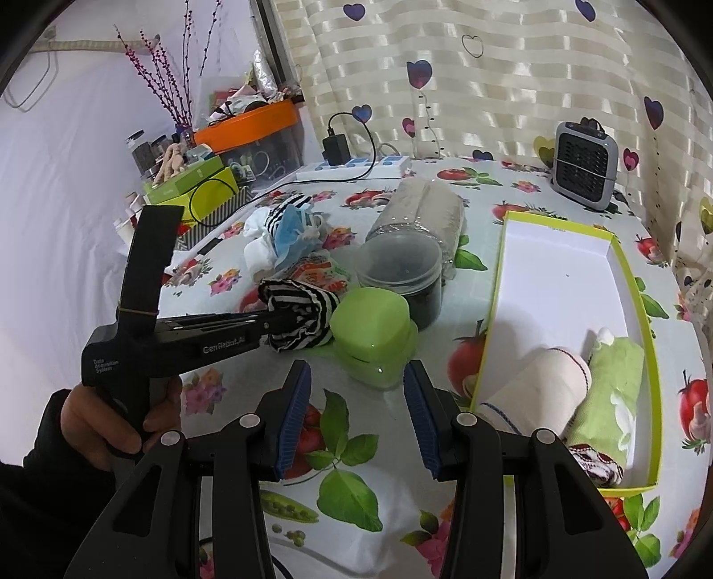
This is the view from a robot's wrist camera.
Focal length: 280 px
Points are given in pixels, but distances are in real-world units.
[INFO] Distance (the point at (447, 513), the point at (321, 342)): 169 millimeters
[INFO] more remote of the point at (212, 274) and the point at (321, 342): The point at (212, 274)
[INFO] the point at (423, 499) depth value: 131 millimeters
